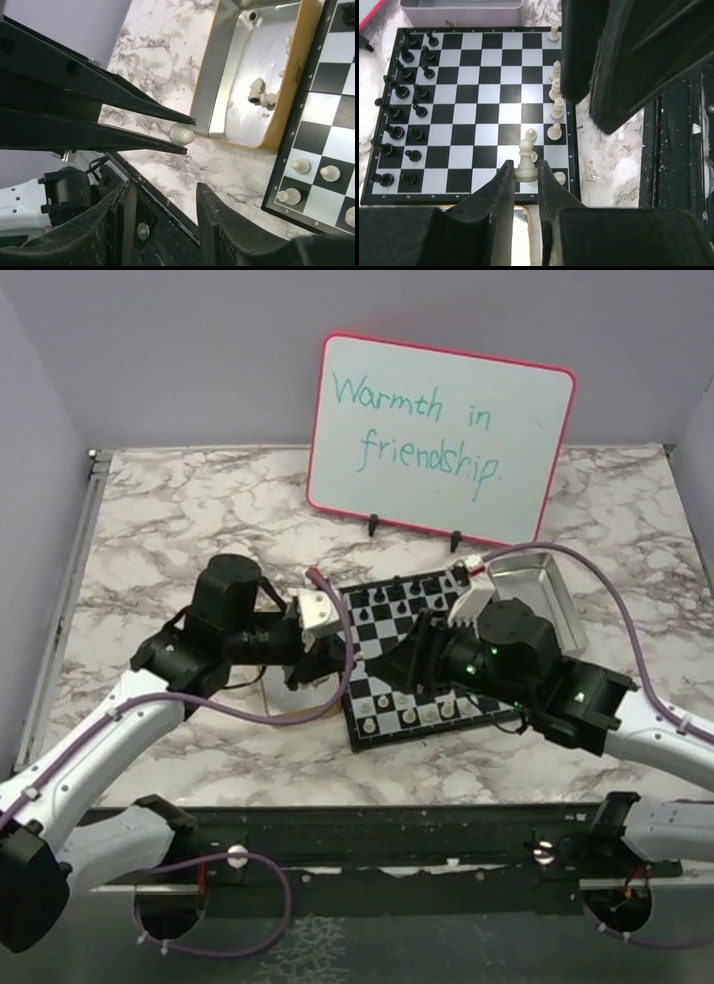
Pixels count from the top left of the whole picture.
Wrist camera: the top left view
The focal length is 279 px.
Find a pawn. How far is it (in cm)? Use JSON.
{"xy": [182, 134], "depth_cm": 17.3}
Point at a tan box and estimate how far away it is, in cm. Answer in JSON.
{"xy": [286, 81], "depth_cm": 28.8}
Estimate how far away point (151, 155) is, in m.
0.487
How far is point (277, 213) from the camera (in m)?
0.305
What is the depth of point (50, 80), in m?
0.143
